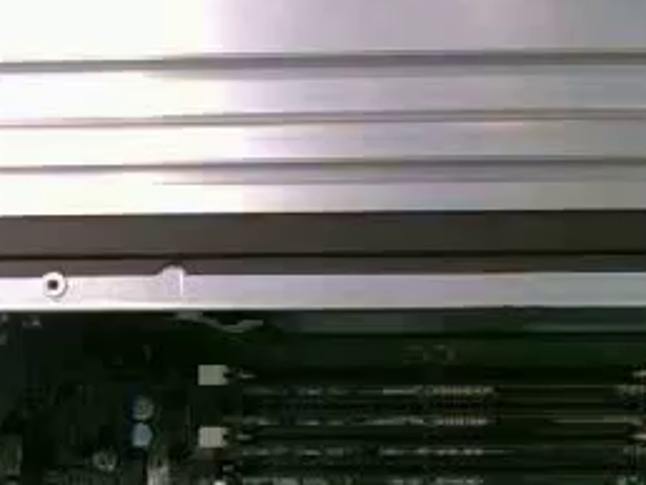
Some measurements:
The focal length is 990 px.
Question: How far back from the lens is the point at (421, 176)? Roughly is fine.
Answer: roughly 37 centimetres

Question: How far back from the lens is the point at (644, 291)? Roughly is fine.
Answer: roughly 18 centimetres

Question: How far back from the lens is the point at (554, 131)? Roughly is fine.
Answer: roughly 36 centimetres

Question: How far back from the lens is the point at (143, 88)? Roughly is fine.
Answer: roughly 39 centimetres

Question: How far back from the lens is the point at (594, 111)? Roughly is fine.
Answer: roughly 36 centimetres

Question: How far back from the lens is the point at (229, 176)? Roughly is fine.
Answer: roughly 38 centimetres

